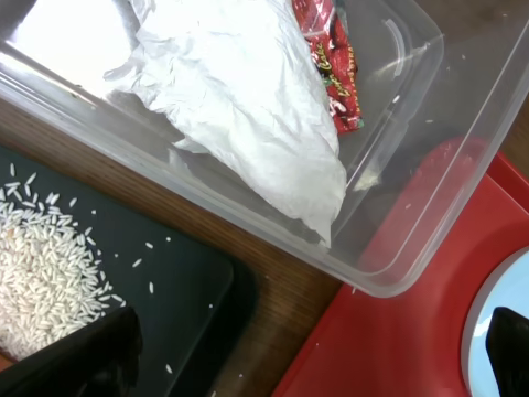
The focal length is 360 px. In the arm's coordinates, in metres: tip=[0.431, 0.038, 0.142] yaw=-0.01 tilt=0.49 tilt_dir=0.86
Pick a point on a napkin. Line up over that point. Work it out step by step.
Napkin: pixel (249, 110)
Going straight down, the gripper lands at: (241, 230)
Offset right in the picture ≈ -0.001 m
Offset up in the picture ≈ 0.072 m
Picture right, in the arm's axes = (cos(yaw), sin(yaw)) = (cos(-0.01), sin(-0.01)) = (1.000, -0.010)
Picture up, in the arm's axes = (-sin(yaw), cos(yaw)) = (0.010, 1.000)
Move = offset right × picture right + offset up × picture up = -0.001 × (1.000, -0.010) + 0.072 × (0.010, 1.000) = (0.000, 0.072) m
New position = tip + move = (0.431, 0.038) + (0.000, 0.072) = (0.431, 0.110) m
Distance to move = √(0.000² + 0.072²) = 0.072 m
Lined up before the move (within 0.02 m)? 0.072 ≥ 0.02, so no
